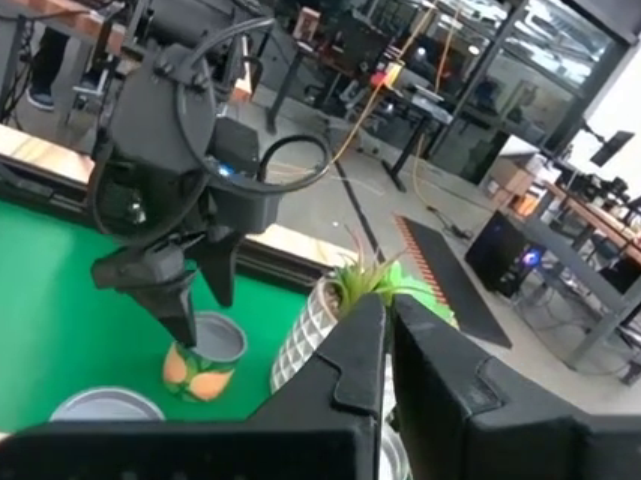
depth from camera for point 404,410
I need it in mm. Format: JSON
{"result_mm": 90}

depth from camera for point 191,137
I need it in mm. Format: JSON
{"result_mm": 311}

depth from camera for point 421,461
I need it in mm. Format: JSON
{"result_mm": 80}

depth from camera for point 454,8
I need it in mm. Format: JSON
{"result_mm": 4329}

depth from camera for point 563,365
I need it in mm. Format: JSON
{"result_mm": 2939}

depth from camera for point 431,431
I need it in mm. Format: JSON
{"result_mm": 73}

